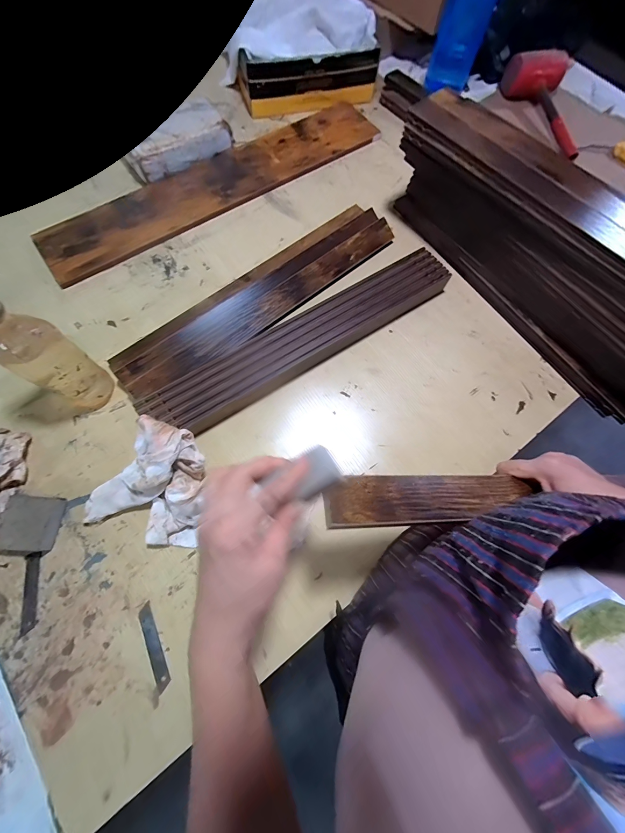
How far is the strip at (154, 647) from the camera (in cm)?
39.2
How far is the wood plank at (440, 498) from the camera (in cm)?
29.9
